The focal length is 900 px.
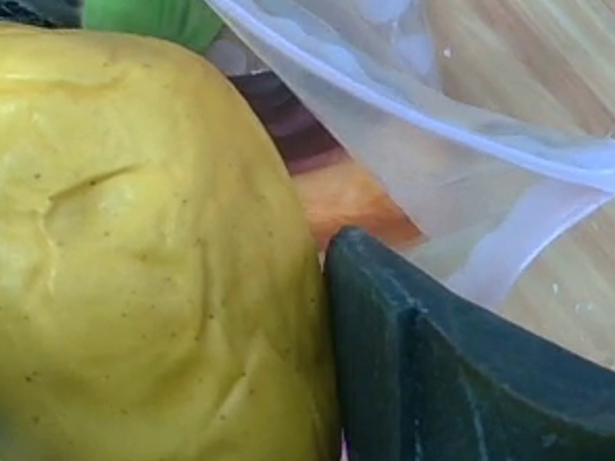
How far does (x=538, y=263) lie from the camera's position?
0.38 m

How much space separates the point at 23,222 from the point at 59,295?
10 mm

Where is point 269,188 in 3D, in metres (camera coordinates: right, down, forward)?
(-0.006, -0.006, 0.130)

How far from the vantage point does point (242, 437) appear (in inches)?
4.71

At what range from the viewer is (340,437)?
134 millimetres

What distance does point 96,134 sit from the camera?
114 millimetres

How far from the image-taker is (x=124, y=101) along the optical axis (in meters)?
0.12

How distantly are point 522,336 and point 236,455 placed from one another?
0.135ft

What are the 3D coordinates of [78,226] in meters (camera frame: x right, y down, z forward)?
(-0.029, 0.000, 0.112)

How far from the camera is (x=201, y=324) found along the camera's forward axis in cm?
11.6

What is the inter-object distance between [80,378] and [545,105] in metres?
0.31

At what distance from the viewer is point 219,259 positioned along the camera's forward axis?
118 mm

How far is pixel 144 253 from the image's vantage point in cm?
11.3

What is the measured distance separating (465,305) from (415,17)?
30.7 centimetres

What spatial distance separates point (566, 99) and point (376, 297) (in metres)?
0.30

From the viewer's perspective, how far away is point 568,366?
93 mm

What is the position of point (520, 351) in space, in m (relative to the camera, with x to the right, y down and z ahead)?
(0.020, 0.012, 0.095)

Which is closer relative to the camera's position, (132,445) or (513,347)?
(513,347)
